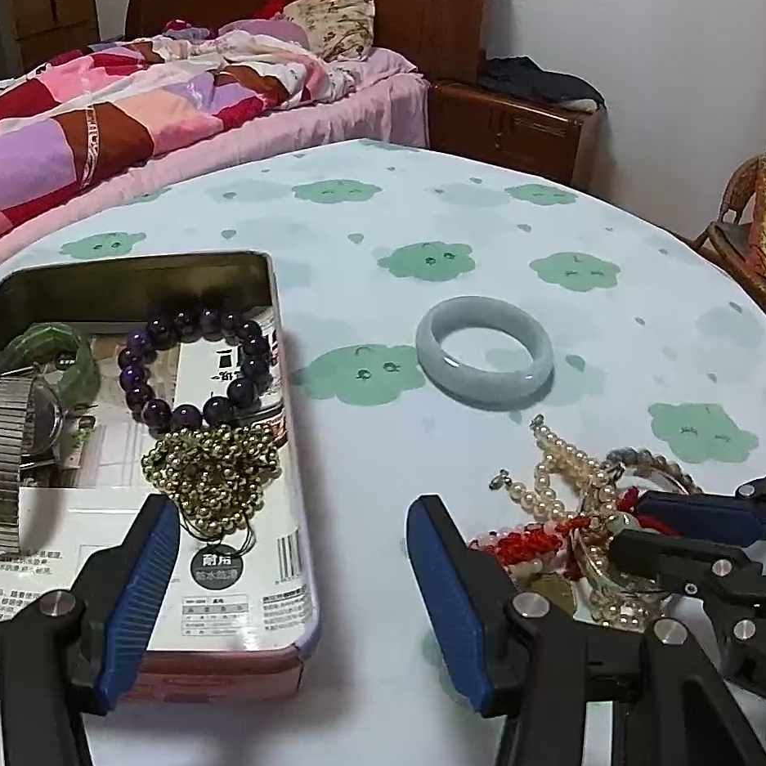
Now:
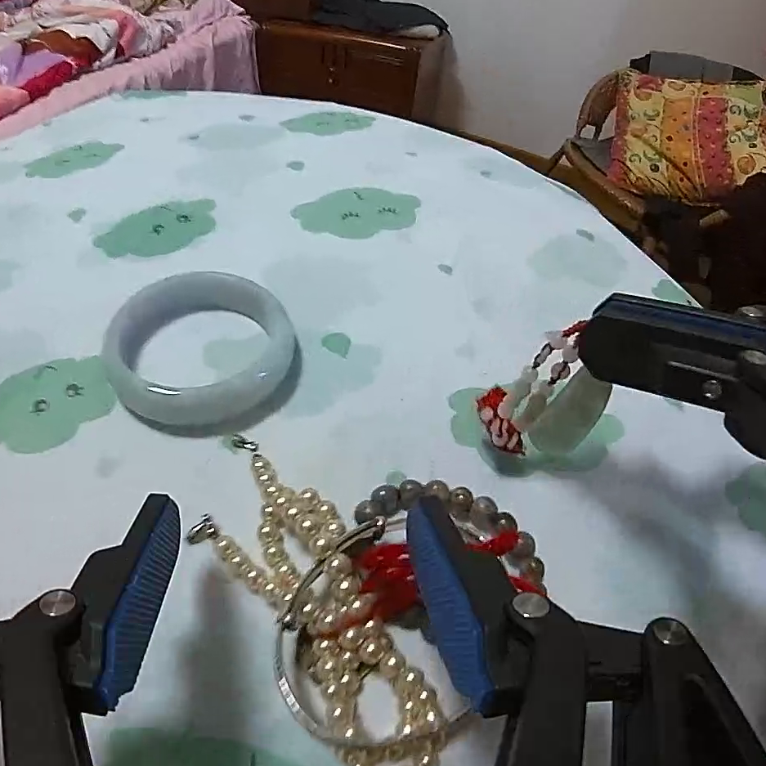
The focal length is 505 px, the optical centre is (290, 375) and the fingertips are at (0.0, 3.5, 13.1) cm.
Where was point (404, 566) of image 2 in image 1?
[639, 494]
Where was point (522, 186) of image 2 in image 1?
[689, 264]
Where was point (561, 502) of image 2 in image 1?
[725, 480]
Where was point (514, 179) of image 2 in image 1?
[683, 257]
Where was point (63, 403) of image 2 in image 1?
[383, 374]
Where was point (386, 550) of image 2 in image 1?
[628, 489]
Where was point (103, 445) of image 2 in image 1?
[421, 407]
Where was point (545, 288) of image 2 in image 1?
[709, 344]
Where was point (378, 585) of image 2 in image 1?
[624, 504]
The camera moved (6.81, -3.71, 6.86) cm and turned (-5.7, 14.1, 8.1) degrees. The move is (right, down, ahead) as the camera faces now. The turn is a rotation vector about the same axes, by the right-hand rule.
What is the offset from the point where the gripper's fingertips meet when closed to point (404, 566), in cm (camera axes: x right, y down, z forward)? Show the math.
In image 1: (639, 494)
Lens distortion: large, but it mostly cancels out here
Corrected for the turn = (639, 494) rotated by (5.7, -14.1, -8.1) degrees = (484, 395)
Shift in y = 395 - 566 = -171 px
Pixels from centre = 395 - 375 = 20 px
Depth = (focal length * move down - pixels from centre * move ahead) / shift = (505 * (-3.71) - 20 * 6.86) / (-171) = (-1873.55 - 137.2) / (-171) = -2010.75 / (-171) = 11.8 cm
Right of the camera: about 2.8 cm
Down from the camera: about 4.8 cm
From the fingertips = (right, down, depth) - fingertips = (2.8, 4.8, 11.8) - (0.0, 3.5, 13.1) = (2.8, 1.3, -1.3) cm
Between the fingers? maybe
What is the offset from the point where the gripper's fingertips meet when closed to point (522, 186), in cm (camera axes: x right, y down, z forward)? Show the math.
In image 1: (689, 264)
Lens distortion: too large to triangulate
Estimated depth: about 28.1 cm
Right of the camera: about 14.8 cm
Down from the camera: about -12.0 cm
From the fingertips = (right, down, depth) - fingertips = (14.8, -12.0, 28.1) - (0.0, 3.5, 13.1) = (14.8, -15.5, 15.0) cm
Between the fingers? no
